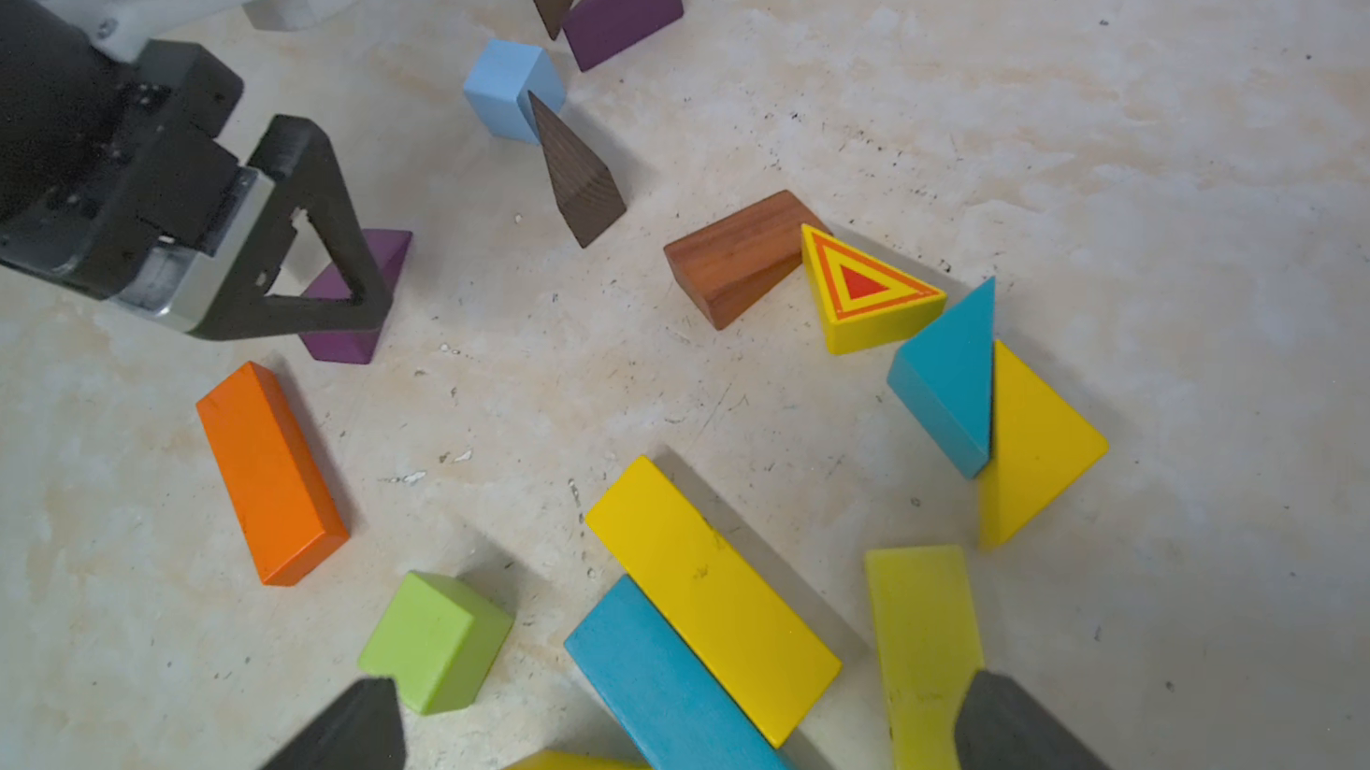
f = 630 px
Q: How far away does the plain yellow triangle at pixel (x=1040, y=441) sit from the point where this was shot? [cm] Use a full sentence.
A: From the viewpoint of this photo, the plain yellow triangle at pixel (x=1040, y=441) is 18.0 cm away.
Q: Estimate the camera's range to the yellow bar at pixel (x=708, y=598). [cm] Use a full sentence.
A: In this image, the depth of the yellow bar at pixel (x=708, y=598) is roughly 19.7 cm.
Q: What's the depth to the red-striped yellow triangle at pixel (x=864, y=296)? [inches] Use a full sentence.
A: The camera is separated from the red-striped yellow triangle at pixel (x=864, y=296) by 8.2 in.
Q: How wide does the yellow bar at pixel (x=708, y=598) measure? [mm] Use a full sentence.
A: The yellow bar at pixel (x=708, y=598) measures 29 mm across.
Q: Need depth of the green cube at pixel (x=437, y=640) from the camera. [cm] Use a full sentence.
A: The green cube at pixel (x=437, y=640) is at a depth of 19.3 cm.
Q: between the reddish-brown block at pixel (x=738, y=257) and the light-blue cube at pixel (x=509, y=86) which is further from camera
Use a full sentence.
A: Looking at the reddish-brown block at pixel (x=738, y=257) and the light-blue cube at pixel (x=509, y=86), the one further back is the light-blue cube.
